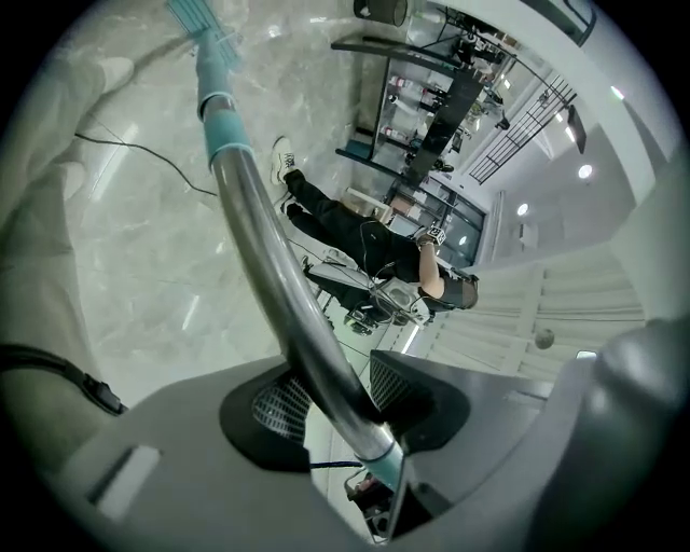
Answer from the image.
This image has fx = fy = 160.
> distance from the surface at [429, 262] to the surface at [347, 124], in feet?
4.9
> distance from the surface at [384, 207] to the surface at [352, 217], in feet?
5.6
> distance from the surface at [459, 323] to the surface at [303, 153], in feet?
11.7
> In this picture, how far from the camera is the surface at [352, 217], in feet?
2.9
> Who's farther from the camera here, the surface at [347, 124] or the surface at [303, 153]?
surface at [347, 124]
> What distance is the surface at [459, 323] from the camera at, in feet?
8.8
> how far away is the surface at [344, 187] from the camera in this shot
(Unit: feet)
7.2
